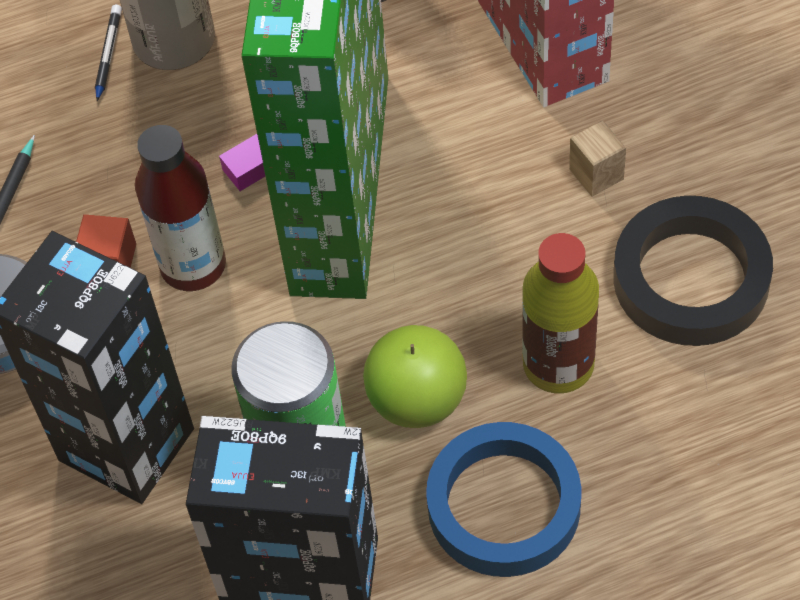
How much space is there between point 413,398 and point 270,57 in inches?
10.36

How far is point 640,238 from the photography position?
1387mm

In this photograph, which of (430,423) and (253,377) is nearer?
(253,377)

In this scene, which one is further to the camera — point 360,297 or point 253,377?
point 360,297

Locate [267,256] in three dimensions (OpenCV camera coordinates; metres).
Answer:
(-0.097, -0.032, 1.426)

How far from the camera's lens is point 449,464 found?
4.277 feet

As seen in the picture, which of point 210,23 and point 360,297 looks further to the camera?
point 210,23

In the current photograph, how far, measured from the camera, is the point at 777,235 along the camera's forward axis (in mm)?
1411

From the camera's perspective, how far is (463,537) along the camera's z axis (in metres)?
1.276

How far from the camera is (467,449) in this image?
130.9 cm

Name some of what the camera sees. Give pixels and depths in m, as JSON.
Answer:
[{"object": "box", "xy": [319, 134], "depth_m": 1.230}]

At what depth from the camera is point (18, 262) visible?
4.570ft

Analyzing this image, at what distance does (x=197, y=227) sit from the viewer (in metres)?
1.351

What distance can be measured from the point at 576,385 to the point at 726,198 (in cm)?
19.5

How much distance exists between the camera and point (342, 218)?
1.312 m

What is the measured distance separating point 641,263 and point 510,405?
0.490ft

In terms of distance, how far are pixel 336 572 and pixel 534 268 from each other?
0.777 ft

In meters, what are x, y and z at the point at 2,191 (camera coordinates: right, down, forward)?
(-0.298, -0.081, 1.456)
